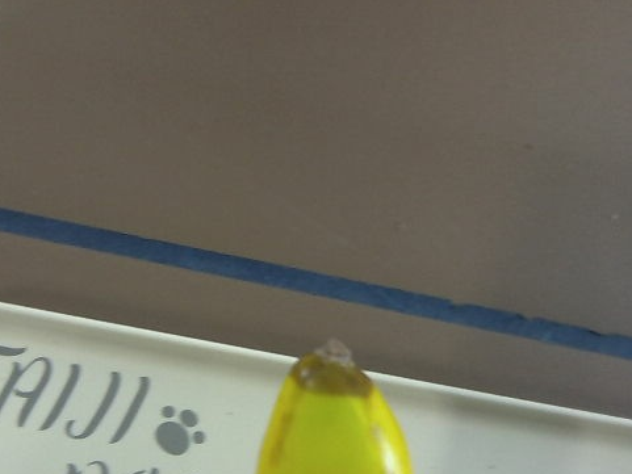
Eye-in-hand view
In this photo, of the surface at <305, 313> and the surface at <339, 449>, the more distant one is the surface at <305, 313>.
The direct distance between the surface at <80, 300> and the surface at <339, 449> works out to 0.159 metres.
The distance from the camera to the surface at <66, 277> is 0.252 metres.
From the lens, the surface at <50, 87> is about 0.265 metres away.
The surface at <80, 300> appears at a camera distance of 0.251 metres.
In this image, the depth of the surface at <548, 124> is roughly 0.287 metres.
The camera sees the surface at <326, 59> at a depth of 0.281 metres.
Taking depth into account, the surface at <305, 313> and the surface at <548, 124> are 0.142 metres apart.
